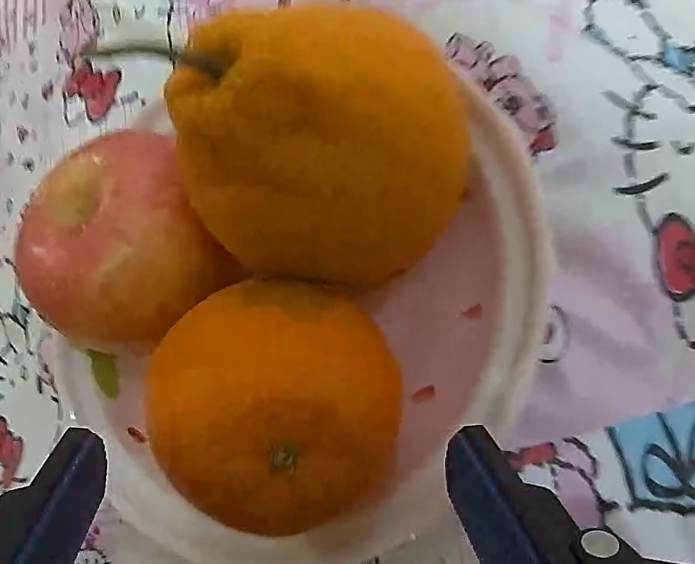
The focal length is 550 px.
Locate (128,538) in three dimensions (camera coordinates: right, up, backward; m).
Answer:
(-0.091, -0.111, -0.204)

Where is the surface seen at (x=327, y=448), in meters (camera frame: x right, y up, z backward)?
(-0.004, -0.037, -0.118)

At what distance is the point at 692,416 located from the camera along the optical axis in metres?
0.138

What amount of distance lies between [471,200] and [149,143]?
4.16 inches

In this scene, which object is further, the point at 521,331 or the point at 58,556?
the point at 521,331

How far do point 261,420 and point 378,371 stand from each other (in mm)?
32

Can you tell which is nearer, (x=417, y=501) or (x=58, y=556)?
(x=58, y=556)

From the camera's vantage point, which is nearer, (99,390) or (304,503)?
(304,503)

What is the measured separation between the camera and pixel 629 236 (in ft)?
0.509

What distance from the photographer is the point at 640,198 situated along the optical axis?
0.155 m

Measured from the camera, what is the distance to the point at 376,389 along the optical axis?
0.129 m

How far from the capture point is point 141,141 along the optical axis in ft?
0.560

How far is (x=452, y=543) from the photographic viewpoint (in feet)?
0.518

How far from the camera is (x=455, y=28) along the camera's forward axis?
7.30 inches

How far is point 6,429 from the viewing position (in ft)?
0.812

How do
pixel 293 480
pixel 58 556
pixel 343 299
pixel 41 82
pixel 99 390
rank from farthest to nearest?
pixel 41 82 > pixel 99 390 > pixel 343 299 > pixel 293 480 > pixel 58 556

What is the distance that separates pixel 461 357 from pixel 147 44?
21.6cm

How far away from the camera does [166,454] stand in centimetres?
12.7

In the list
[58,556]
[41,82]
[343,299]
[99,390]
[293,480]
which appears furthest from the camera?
[41,82]

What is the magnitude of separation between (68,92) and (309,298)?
240 millimetres

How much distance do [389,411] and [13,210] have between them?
262 millimetres

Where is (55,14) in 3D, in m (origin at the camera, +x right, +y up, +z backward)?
(-0.194, 0.188, -0.308)

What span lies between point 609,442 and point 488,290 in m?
0.060
